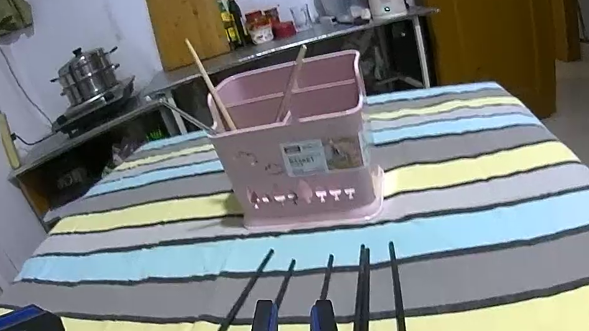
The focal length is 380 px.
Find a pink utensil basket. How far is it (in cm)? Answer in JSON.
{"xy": [305, 168], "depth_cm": 34.5}
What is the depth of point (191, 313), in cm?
31.6
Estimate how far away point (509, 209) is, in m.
0.296
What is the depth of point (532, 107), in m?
1.751
